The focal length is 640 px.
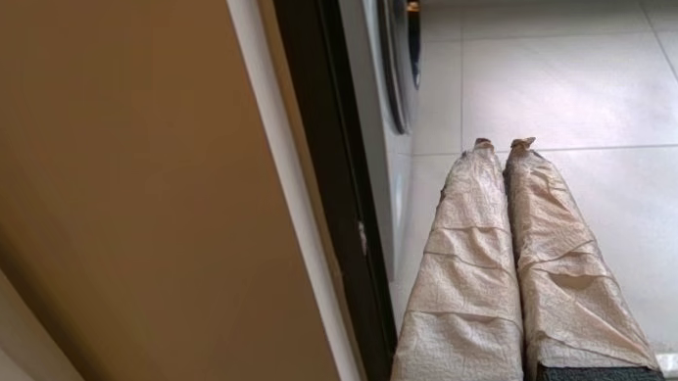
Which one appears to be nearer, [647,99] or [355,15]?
[355,15]

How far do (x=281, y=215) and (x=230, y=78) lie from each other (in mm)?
140

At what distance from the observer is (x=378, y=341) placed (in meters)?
0.836

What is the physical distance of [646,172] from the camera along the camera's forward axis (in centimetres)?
141.2

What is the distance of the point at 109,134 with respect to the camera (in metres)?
0.550

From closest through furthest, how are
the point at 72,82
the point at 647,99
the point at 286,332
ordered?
the point at 72,82
the point at 286,332
the point at 647,99

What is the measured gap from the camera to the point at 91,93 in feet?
1.723

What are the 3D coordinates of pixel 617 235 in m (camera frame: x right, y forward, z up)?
(0.588, 1.273, -0.095)

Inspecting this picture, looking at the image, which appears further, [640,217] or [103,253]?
[640,217]

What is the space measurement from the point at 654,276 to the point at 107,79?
1.060m

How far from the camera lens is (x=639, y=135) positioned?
4.991 feet

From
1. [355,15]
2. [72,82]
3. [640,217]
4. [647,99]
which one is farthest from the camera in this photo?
[647,99]

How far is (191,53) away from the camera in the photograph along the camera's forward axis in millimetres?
486

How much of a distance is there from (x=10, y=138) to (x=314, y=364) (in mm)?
375

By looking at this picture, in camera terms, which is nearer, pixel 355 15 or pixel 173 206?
pixel 173 206

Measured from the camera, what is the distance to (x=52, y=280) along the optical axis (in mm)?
693

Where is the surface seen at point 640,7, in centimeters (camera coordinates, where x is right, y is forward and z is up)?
(102.3, 204.6, 62.7)

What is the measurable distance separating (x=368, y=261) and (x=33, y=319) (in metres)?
0.341

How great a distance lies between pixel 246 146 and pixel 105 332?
332 millimetres

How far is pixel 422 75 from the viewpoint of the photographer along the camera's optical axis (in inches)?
75.53

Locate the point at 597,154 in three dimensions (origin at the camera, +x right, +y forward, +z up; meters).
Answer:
(0.634, 1.494, 0.090)

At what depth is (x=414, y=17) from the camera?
1.331 metres

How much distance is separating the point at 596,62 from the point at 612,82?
0.124 meters
